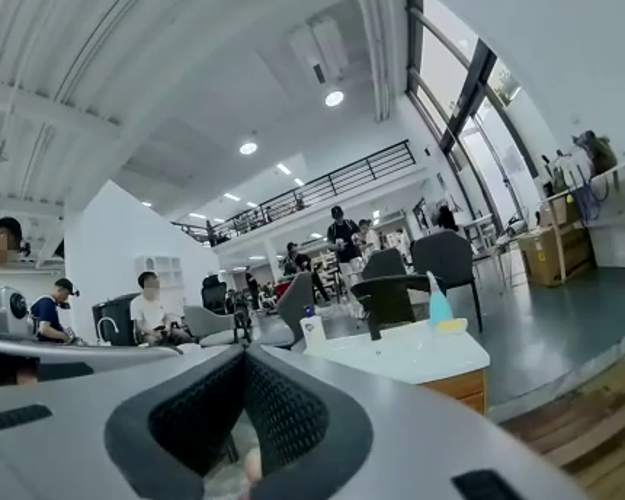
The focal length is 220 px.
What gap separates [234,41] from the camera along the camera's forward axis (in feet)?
3.410

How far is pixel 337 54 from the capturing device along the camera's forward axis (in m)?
4.110

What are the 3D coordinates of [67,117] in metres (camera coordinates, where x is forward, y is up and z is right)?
(0.843, 1.082, -1.835)

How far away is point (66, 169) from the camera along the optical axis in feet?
4.435

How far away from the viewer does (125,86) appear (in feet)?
3.444

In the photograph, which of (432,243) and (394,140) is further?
(394,140)

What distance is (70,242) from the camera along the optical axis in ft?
5.673

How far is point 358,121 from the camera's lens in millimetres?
6645

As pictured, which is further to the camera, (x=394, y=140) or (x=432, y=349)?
(x=394, y=140)

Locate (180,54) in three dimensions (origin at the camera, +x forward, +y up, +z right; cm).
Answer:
(107.9, 148.1, -87.2)

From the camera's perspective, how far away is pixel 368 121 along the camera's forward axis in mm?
6538

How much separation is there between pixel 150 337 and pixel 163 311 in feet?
1.366

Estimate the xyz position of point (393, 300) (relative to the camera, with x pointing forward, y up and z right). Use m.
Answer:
(1.127, -0.251, 0.414)

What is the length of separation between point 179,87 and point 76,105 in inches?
37.95

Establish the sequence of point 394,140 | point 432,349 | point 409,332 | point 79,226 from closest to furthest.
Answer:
1. point 432,349
2. point 409,332
3. point 79,226
4. point 394,140

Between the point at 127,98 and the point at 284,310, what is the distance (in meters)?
2.102

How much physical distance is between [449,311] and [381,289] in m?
0.397

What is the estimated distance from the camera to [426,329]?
0.802 meters

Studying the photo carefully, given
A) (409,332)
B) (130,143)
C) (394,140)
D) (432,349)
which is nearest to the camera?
(432,349)

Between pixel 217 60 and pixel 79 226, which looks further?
pixel 79 226

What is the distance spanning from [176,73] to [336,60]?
472.9 cm

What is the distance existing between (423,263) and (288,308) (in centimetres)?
109.8

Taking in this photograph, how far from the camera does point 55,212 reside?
1683 mm
